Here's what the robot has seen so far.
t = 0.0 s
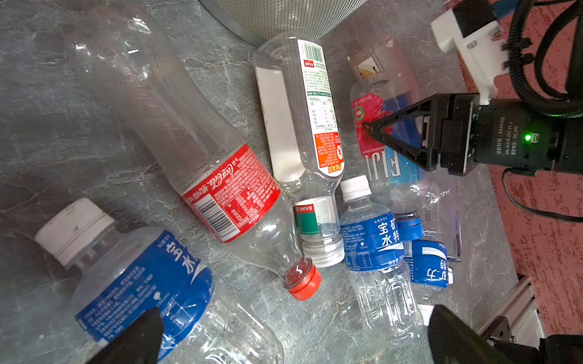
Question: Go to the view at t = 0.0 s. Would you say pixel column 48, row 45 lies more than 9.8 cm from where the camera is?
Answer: yep

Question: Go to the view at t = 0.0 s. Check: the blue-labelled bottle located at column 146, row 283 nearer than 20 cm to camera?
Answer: yep

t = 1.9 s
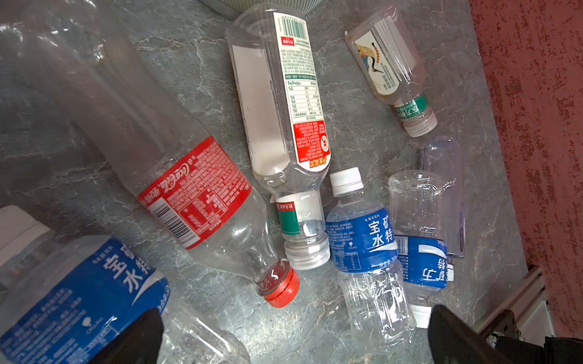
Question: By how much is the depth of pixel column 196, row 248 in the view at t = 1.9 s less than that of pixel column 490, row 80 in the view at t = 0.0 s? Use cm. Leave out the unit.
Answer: 4.8

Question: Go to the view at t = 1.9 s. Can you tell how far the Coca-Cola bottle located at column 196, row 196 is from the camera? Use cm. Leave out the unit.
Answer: 16.6

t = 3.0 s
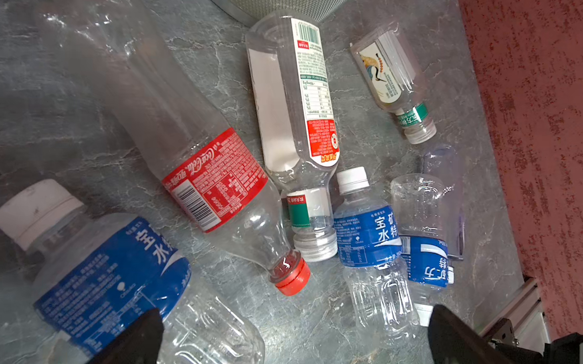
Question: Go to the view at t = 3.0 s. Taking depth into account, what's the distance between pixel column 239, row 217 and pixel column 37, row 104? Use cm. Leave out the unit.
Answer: 14.9

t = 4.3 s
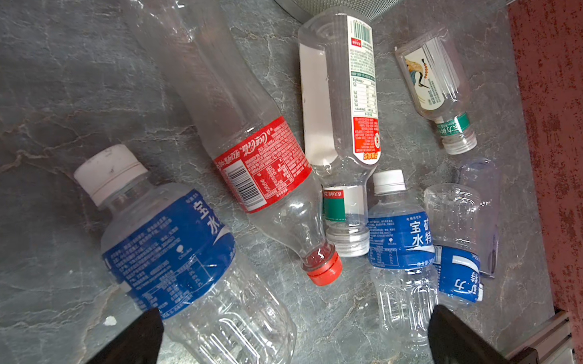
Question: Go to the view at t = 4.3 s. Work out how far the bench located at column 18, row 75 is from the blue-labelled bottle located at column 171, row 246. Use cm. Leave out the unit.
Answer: 14.3

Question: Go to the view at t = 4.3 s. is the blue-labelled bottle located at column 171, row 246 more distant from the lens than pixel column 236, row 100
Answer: nope

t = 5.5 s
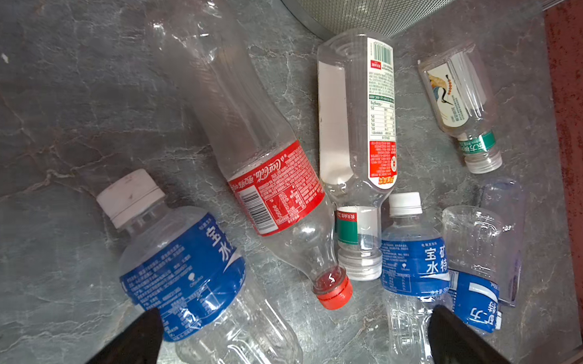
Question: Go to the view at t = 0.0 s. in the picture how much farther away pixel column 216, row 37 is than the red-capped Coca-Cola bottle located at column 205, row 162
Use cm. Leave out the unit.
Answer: 8.8

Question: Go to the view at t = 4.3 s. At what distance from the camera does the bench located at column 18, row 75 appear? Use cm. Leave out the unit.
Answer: 16.6

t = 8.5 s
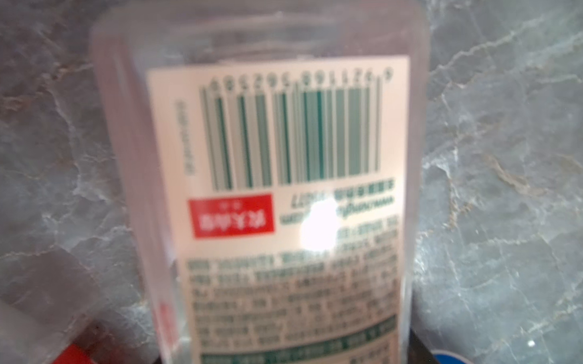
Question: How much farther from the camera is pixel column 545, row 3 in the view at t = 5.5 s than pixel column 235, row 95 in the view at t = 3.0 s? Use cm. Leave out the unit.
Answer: 35.5

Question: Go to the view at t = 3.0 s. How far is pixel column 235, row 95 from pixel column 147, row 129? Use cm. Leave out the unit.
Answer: 10.8

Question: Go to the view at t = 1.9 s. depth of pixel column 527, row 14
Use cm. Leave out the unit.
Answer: 57.9

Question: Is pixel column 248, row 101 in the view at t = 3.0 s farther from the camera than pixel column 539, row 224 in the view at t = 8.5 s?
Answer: yep

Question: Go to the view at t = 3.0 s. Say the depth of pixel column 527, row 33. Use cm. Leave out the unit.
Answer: 60.4

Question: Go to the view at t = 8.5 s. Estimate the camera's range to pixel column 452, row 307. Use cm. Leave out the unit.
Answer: 12.6

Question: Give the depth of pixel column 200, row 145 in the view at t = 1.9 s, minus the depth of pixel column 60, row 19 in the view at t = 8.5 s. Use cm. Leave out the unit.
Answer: 7.3

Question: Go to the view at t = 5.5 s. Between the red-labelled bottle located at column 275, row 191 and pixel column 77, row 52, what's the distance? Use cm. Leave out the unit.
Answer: 16.4

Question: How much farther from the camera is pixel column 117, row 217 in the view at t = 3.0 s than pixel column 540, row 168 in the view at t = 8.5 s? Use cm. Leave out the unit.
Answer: 4.1

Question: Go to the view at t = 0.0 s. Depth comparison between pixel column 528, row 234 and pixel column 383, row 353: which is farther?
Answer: pixel column 528, row 234

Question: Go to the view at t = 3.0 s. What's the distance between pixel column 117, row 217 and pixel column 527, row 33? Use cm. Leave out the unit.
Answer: 85.9

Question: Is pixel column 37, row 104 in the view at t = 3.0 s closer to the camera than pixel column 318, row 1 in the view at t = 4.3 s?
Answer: yep

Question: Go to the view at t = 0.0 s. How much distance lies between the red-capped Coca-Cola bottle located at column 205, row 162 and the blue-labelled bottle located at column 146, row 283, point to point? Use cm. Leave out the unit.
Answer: 7.6

